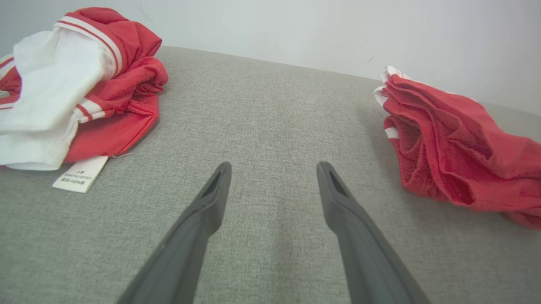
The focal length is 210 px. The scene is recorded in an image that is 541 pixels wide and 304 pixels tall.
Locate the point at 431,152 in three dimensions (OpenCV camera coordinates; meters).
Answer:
(0.126, 0.000, 0.161)

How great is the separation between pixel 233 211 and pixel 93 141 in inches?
5.02

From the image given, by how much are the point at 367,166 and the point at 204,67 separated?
10.57 inches

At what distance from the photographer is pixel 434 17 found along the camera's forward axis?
0.516 metres

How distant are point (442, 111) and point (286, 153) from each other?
0.429ft

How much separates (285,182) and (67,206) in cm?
16.0

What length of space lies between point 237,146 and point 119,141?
9.8 cm

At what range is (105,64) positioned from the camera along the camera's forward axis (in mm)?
197

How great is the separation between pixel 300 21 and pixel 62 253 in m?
0.603

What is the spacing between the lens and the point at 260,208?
0.158 metres

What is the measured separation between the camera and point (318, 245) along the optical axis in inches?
5.74

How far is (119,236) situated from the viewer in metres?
0.133

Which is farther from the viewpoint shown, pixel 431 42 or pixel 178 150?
pixel 431 42

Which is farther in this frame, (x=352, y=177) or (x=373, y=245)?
(x=352, y=177)

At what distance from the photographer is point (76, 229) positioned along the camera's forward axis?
0.132 meters

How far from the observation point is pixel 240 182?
0.172 metres

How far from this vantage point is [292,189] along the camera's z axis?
173mm

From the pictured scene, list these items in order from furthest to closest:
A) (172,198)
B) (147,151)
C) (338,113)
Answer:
(338,113) → (147,151) → (172,198)

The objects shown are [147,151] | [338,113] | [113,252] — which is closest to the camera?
[113,252]

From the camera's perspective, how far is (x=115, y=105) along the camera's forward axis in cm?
18.7

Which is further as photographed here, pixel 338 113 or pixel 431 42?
pixel 431 42

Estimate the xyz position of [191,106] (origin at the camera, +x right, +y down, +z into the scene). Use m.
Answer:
(-0.087, -0.050, 0.236)

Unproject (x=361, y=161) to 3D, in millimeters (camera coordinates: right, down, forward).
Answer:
(90, 10, 207)
